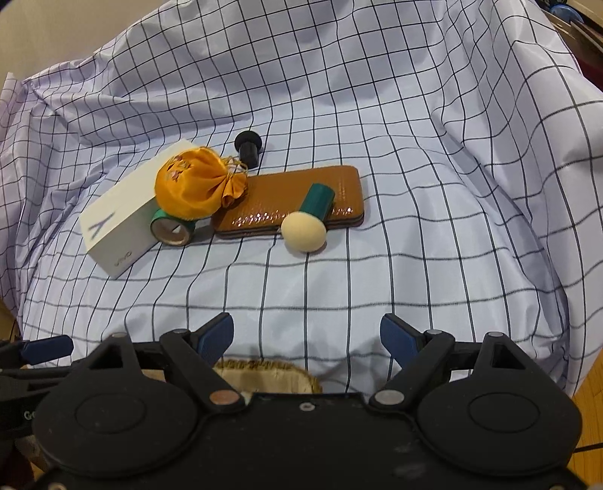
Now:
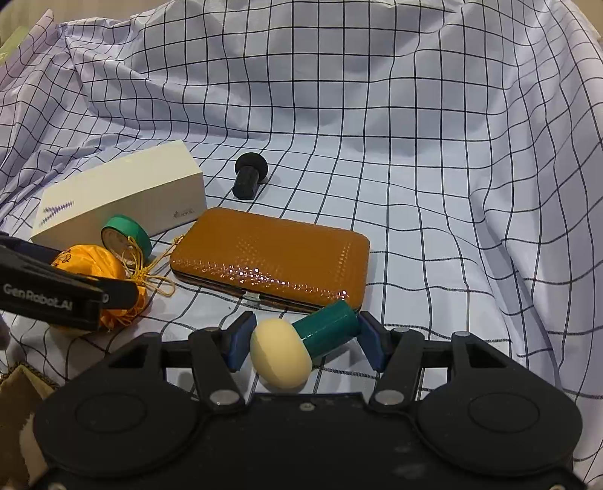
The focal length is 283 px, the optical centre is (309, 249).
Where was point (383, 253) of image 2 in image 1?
[370, 175]
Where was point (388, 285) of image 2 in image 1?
[380, 195]
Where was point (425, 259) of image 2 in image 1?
[404, 172]
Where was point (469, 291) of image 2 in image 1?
[443, 185]
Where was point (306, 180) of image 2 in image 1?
[294, 140]
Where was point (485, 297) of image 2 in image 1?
[457, 186]
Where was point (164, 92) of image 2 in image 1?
[150, 105]
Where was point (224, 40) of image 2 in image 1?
[189, 47]
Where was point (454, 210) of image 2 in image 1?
[419, 131]
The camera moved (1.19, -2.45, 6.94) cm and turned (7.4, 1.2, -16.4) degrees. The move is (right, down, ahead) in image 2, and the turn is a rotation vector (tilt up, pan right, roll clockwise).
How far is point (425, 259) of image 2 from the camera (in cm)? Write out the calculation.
Match in image 1: (404, 172)
Lens distortion: too large to triangulate
Depth by eye ≈ 23.1 cm
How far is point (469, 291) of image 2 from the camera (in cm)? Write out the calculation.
Match in image 1: (443, 185)
Lens distortion: too large to triangulate
Depth by eye ≈ 19.3 cm
